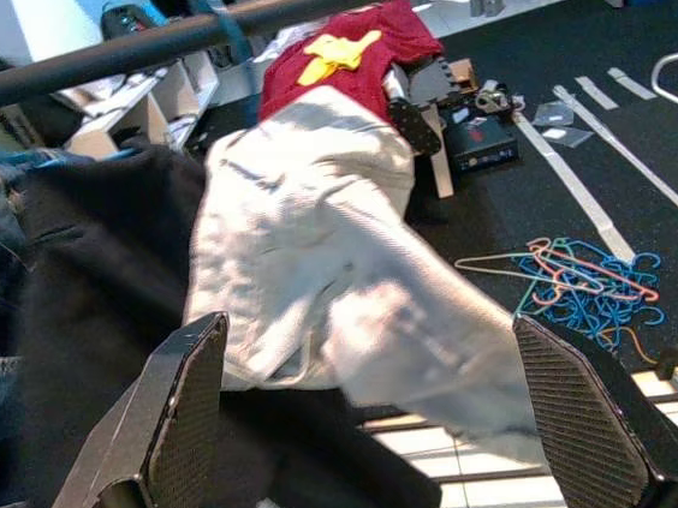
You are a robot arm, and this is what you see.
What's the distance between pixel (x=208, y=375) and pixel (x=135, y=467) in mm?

28 millimeters.

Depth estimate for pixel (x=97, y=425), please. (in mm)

75 millimeters.

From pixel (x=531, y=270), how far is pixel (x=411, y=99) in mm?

491 millimeters.

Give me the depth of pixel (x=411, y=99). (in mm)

1181 millimeters.

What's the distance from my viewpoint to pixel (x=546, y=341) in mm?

99 millimeters.

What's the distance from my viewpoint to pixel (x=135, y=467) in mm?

67 millimeters.

